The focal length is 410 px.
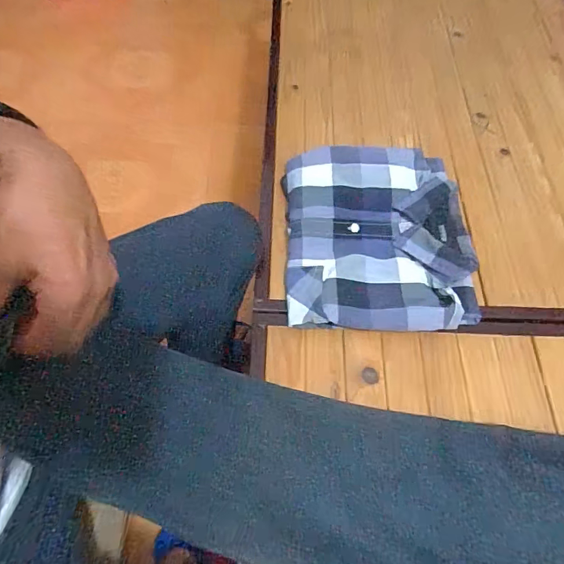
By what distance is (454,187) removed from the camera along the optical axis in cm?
60.5

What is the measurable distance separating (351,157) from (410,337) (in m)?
0.288

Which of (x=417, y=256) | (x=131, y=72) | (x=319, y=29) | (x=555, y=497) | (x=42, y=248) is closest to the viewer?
(x=42, y=248)

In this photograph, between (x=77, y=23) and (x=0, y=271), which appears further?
(x=77, y=23)

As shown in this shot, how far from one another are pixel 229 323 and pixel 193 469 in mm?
171

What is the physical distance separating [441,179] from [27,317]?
561mm

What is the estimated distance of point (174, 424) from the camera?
45.9 centimetres

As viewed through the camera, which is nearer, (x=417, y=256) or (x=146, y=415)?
(x=146, y=415)

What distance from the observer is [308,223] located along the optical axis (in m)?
0.576

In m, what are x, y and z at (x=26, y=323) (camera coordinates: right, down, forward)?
(-0.164, 0.027, 0.261)

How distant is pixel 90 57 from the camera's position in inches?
60.44

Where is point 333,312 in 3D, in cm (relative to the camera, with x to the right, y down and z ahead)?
(6.5, 3.8, 50.8)

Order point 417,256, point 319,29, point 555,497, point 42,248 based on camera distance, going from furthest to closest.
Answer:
point 319,29
point 417,256
point 555,497
point 42,248

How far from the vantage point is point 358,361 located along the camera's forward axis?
0.517 meters

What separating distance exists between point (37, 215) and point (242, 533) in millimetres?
366

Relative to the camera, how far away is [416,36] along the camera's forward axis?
82.1cm

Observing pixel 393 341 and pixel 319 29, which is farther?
pixel 319 29

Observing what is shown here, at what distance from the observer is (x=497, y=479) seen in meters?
0.443

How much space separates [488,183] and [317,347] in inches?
15.69

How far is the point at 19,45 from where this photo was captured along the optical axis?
1609 mm

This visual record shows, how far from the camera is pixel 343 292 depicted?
525mm

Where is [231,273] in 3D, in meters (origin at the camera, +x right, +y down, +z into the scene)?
(-0.067, -0.011, 0.544)

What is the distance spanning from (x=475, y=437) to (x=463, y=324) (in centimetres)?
14.4
